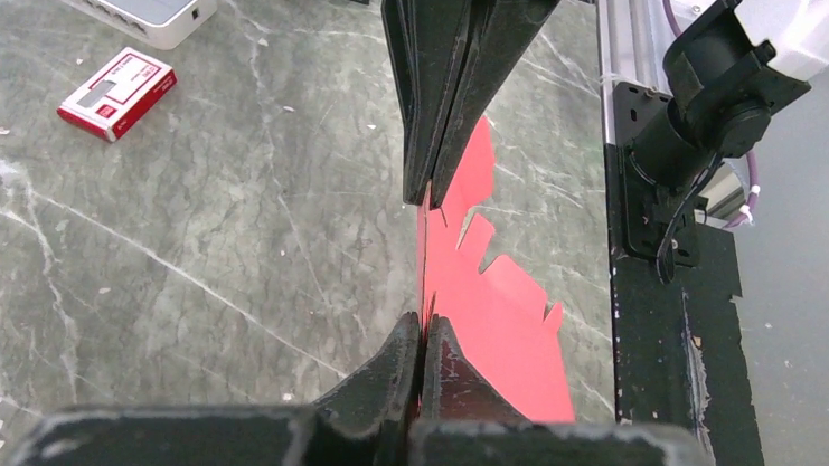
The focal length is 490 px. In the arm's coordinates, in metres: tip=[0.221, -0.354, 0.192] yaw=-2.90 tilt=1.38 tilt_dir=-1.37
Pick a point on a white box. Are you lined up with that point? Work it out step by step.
White box: pixel (158, 19)
Going straight down, the gripper lands at: (377, 425)
Error right in the image ~ -0.195 m
Error up in the image ~ 0.285 m
Image right, in the arm's axes = (cos(yaw), sin(yaw)) = (cos(-2.90), sin(-2.90)) = (-0.971, -0.239)
Image up, in the arm's axes = (-sin(yaw), cos(yaw)) = (0.239, -0.971)
Move = error right * image right + error up * image up = -0.195 * (-0.971, -0.239) + 0.285 * (0.239, -0.971) = (0.257, -0.230) m
Goal = tip + move = (0.221, -0.354) + (0.257, -0.230) = (0.478, -0.584) m
Length of the move = sqrt(0.257**2 + (-0.230)**2) = 0.345 m
Lined up (within 0.02 m)? 0.345 >= 0.02, so no
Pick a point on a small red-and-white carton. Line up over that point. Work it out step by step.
Small red-and-white carton: pixel (124, 88)
Going straight down, the gripper lands at: (377, 425)
Error right in the image ~ -0.201 m
Error up in the image ~ 0.217 m
Image right, in the arm's axes = (cos(yaw), sin(yaw)) = (cos(-2.90), sin(-2.90)) = (-0.971, -0.239)
Image up, in the arm's axes = (-sin(yaw), cos(yaw)) = (0.239, -0.971)
Move = error right * image right + error up * image up = -0.201 * (-0.971, -0.239) + 0.217 * (0.239, -0.971) = (0.247, -0.163) m
Goal = tip + move = (0.221, -0.354) + (0.247, -0.163) = (0.468, -0.517) m
Length of the move = sqrt(0.247**2 + (-0.163)**2) = 0.296 m
Lined up to begin with (within 0.02 m)? 0.296 >= 0.02, so no
